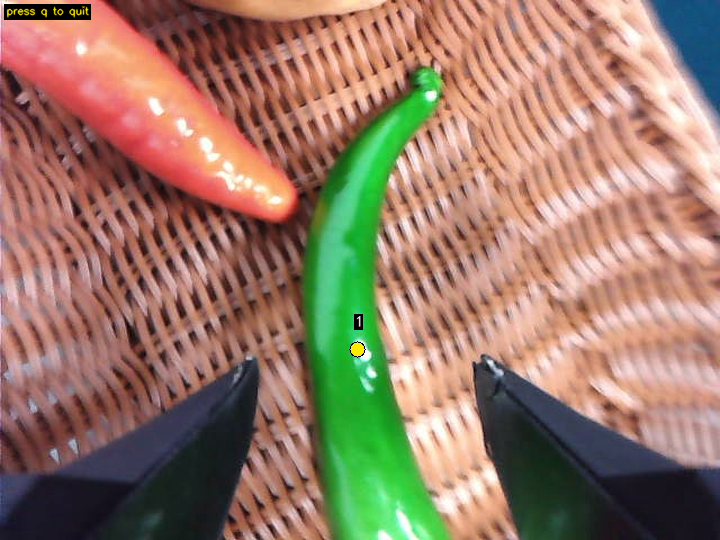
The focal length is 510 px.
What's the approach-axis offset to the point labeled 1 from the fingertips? 11 millimetres
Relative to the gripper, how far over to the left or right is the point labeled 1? Left: 3 millimetres
